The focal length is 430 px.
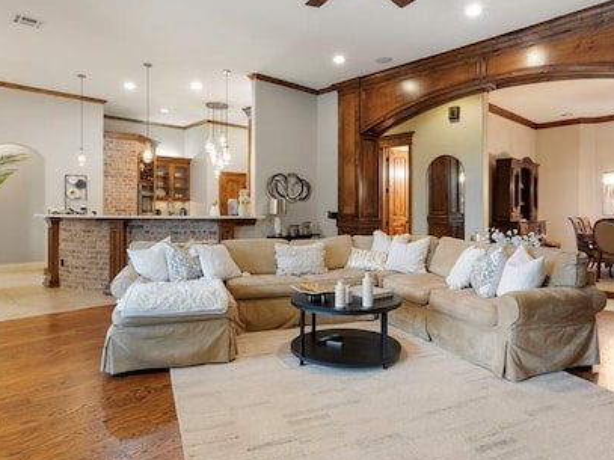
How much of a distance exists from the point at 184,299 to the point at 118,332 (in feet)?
1.61

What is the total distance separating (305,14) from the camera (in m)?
4.39

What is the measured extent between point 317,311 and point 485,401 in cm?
123

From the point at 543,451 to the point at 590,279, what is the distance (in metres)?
1.72

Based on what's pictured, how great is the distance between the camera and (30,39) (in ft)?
17.9

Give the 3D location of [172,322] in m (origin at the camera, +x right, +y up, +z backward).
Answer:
(-0.98, -0.67, -3.26)

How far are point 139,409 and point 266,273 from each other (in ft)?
7.35

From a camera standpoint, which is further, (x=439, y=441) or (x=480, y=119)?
(x=480, y=119)

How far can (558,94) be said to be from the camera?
7.04m

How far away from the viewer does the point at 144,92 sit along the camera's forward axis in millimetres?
7850

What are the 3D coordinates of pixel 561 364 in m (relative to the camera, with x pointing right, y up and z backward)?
(1.86, -0.97, -3.03)

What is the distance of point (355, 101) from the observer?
674cm

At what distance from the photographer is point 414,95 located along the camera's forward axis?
5.97 m

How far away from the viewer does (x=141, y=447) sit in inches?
89.2

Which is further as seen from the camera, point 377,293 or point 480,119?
point 480,119

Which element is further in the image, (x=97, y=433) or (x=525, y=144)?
(x=525, y=144)

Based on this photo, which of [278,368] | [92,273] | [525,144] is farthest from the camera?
[525,144]

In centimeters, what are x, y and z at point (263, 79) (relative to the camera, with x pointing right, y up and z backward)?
(-66, 237, -663)

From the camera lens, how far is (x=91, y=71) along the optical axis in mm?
6705

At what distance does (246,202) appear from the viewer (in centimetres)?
691

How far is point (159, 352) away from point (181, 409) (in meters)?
0.70

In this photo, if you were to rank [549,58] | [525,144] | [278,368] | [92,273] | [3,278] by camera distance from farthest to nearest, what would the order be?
[525,144] → [3,278] → [92,273] → [549,58] → [278,368]

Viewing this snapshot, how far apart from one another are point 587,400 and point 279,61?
518cm
